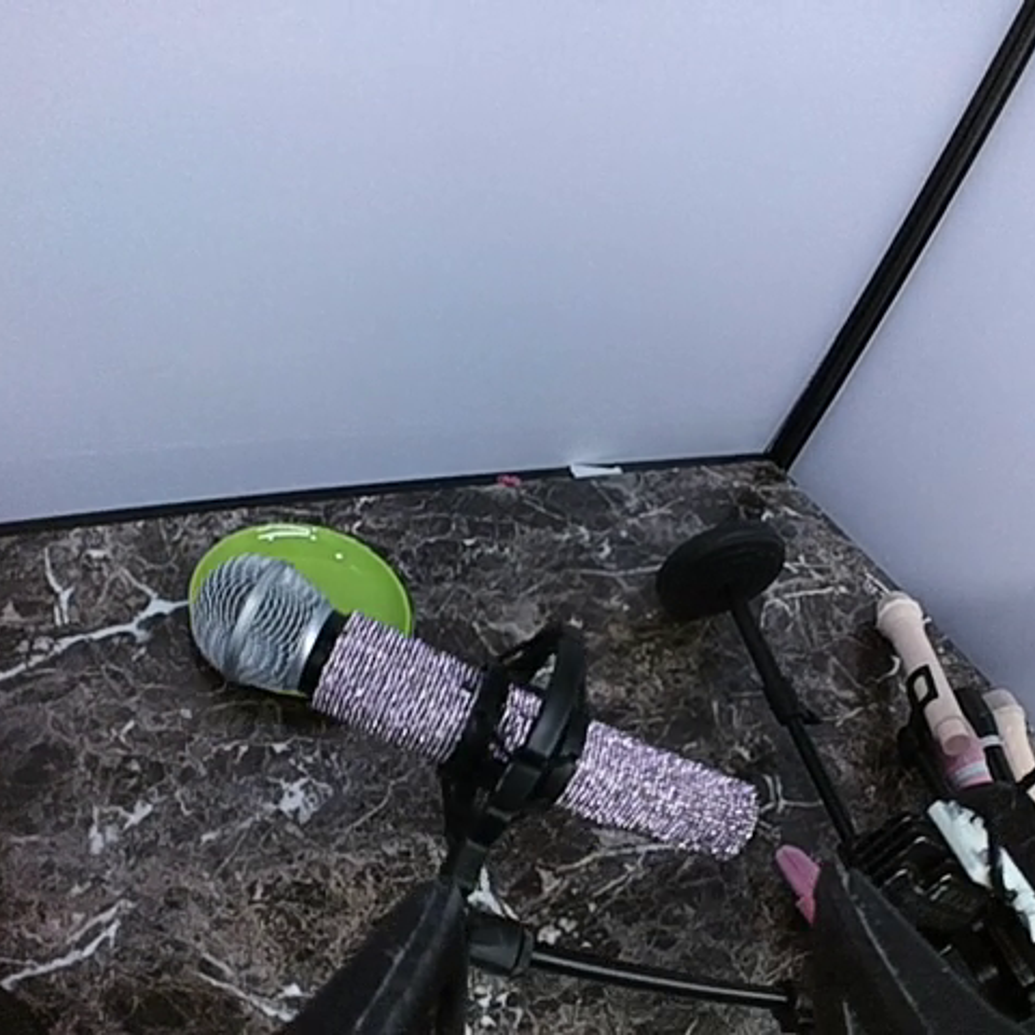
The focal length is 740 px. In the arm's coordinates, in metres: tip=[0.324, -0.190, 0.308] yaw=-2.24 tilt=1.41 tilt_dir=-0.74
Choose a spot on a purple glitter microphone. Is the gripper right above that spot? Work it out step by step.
Purple glitter microphone: pixel (404, 691)
Going straight down, the gripper lands: below the picture
Error right in the picture ≈ -0.038 m
Error up in the picture ≈ 0.132 m
Picture right, in the arm's axes = (cos(yaw), sin(yaw)) = (cos(-2.24), sin(-2.24)) = (-0.620, -0.784)
Picture up, in the arm's axes = (-sin(yaw), cos(yaw)) = (0.784, -0.620)
Move = error right × picture right + error up × picture up = -0.038 × (-0.620, -0.784) + 0.132 × (0.784, -0.620) = (0.127, -0.052) m
Goal = tip + move = (0.324, -0.190) + (0.127, -0.052) = (0.451, -0.242) m
Length of the move = √(0.127² + (-0.052)²) = 0.137 m
Lined up (within 0.02 m)? 0.137 ≥ 0.02, so no
